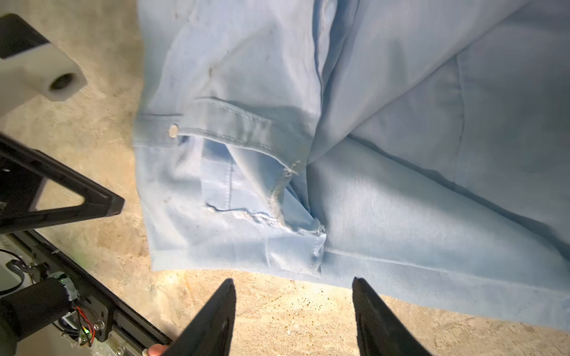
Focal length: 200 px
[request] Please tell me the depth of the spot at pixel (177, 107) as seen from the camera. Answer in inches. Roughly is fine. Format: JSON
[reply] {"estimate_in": 7}
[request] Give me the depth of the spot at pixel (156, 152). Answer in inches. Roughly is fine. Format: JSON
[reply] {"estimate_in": 8}
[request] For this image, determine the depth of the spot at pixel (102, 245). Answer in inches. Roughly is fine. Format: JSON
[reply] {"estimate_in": 12}
